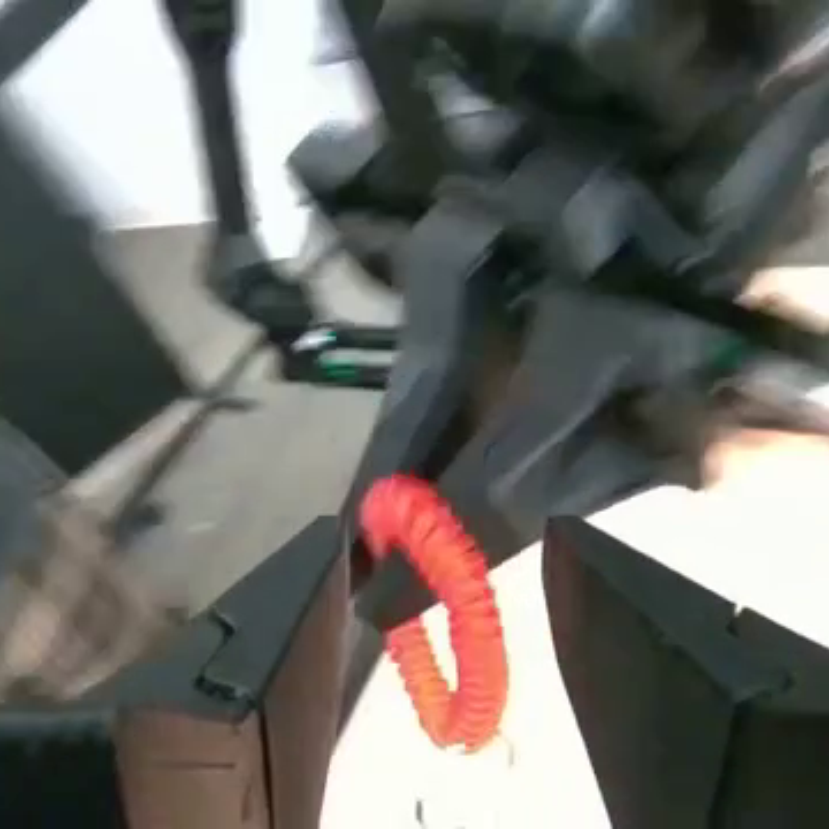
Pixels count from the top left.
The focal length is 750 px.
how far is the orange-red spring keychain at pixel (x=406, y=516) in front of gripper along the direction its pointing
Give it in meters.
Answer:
0.036 meters from the fingertips.
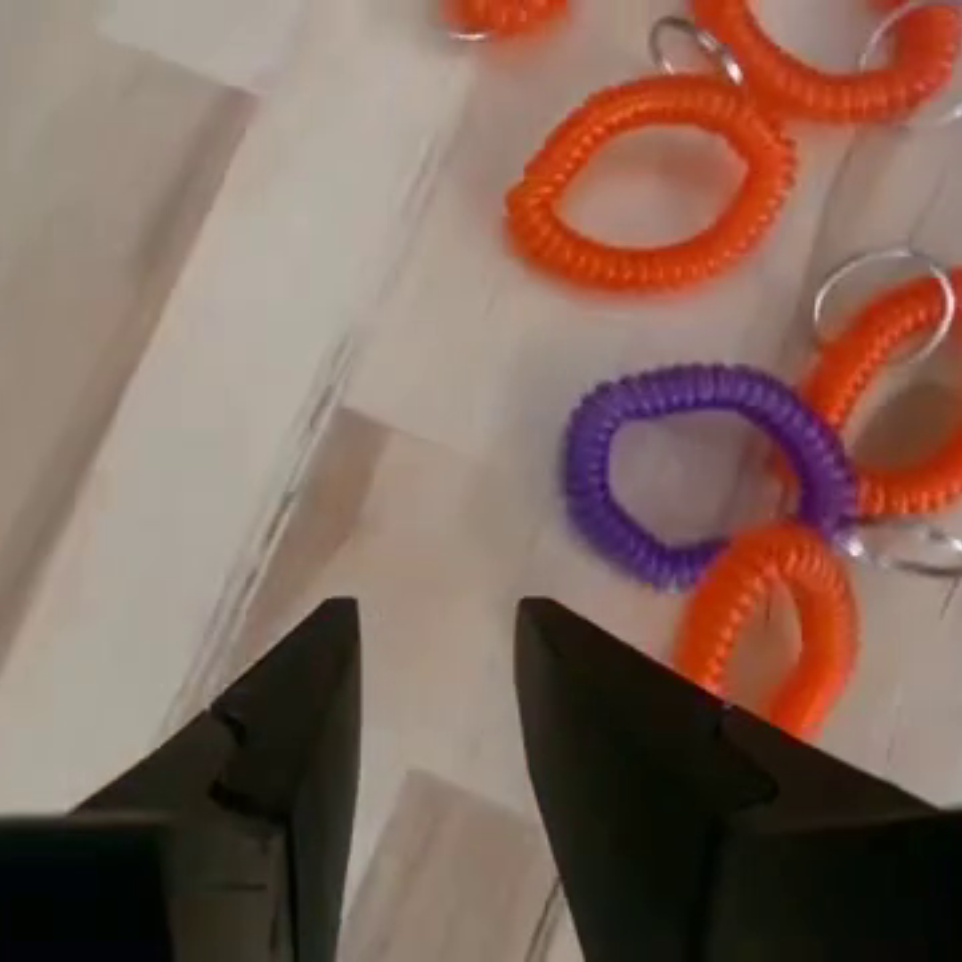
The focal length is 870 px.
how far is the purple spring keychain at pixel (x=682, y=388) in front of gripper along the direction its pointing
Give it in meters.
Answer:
0.068 meters from the fingertips.
